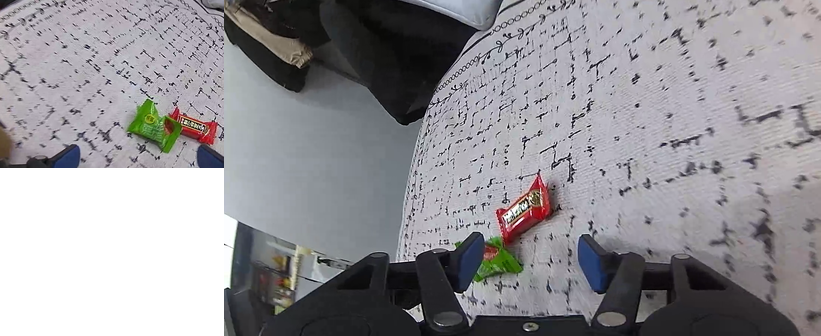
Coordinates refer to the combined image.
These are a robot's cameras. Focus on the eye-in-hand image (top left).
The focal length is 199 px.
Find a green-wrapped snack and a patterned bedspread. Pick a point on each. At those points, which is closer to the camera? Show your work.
Green-wrapped snack: at (154, 126), depth ≈ 21.9 cm
Patterned bedspread: at (88, 50), depth ≈ 26.7 cm
Compare the depths: 21.9 < 26.7
Closer: green-wrapped snack
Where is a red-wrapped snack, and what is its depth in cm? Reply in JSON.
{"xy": [194, 126], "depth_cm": 25.0}
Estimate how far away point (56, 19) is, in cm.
27.5
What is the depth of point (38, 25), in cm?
25.6
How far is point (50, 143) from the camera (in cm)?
19.5
